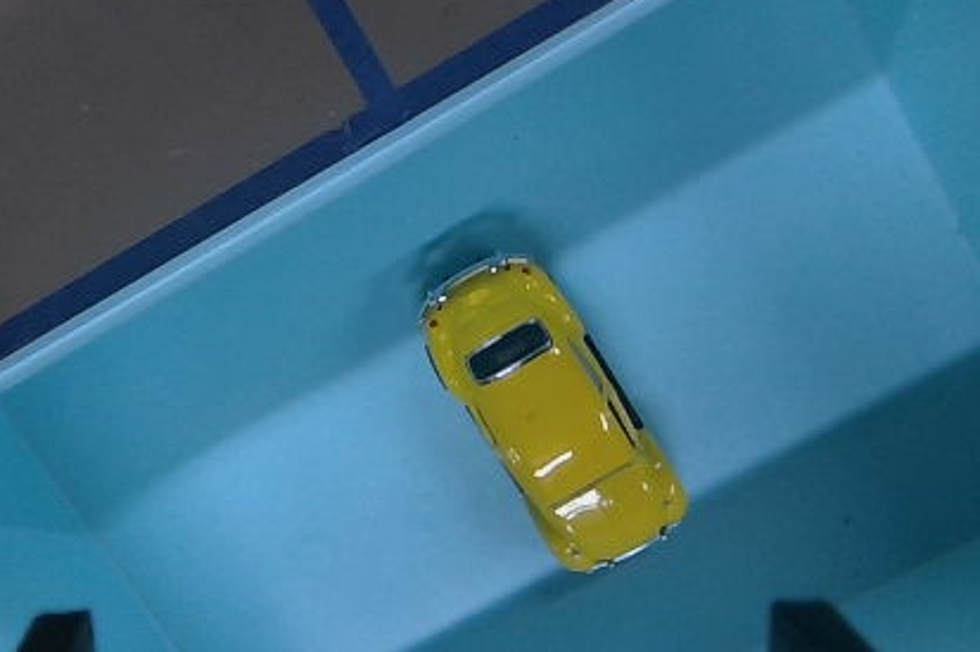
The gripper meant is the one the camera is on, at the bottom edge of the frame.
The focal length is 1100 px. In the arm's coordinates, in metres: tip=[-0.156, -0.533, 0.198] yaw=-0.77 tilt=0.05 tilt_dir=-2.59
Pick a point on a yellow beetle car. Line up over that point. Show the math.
Yellow beetle car: pixel (511, 347)
Where the gripper would land: (389, 311)
Offset right in the picture ≈ 0.035 m
Offset up in the picture ≈ -0.003 m
Picture right, in the arm's axes = (cos(yaw), sin(yaw)) = (cos(-0.77), sin(-0.77)) = (0.718, -0.696)
Picture up, in the arm's axes = (-sin(yaw), cos(yaw)) = (0.696, 0.718)
Move = offset right × picture right + offset up × picture up = 0.035 × (0.718, -0.696) + (-0.003) × (0.696, 0.718) = (0.023, -0.027) m
New position = tip + move = (-0.156, -0.533) + (0.023, -0.027) = (-0.133, -0.560) m
Distance to move = √(0.023² + (-0.027)²) = 0.035 m
Lined up already (within 0.02 m)? 0.035 ≥ 0.02, so no
